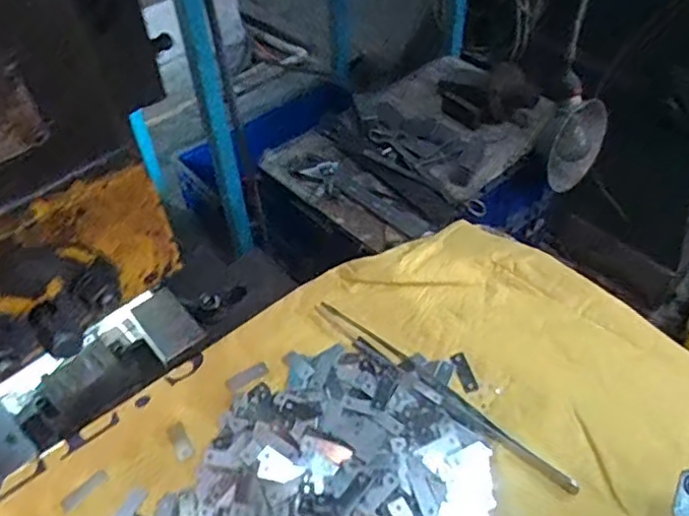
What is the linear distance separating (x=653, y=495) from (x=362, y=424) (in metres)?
0.203

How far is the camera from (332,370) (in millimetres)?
501

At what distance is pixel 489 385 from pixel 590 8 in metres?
0.789

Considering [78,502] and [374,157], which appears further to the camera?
[374,157]

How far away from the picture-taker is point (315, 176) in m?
0.971

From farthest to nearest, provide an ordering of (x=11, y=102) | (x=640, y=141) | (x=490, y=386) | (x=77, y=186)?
(x=640, y=141) > (x=490, y=386) > (x=77, y=186) > (x=11, y=102)

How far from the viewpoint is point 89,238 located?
1.103ft

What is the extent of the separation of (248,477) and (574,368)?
0.262 metres

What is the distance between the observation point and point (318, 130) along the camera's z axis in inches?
40.27

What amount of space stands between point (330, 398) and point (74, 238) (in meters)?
0.233

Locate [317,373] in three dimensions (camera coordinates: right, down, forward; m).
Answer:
(-0.022, 0.093, 0.499)

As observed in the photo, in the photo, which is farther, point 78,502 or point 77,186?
point 78,502

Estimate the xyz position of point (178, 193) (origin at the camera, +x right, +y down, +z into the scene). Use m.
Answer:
(-0.347, -0.135, 1.300)

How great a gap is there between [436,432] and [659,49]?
90.3cm

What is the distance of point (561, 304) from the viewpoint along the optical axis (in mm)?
525

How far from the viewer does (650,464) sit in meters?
0.433

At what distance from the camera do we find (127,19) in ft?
1.236

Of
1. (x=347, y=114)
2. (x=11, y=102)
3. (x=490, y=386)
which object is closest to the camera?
(x=11, y=102)

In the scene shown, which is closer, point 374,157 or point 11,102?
point 11,102

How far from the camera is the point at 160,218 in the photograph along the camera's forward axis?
14.27 inches

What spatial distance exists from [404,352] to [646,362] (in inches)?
7.35

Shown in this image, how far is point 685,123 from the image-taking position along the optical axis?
1.152m

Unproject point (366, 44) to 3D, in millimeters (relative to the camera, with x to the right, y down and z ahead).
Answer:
(59, -574, 1669)
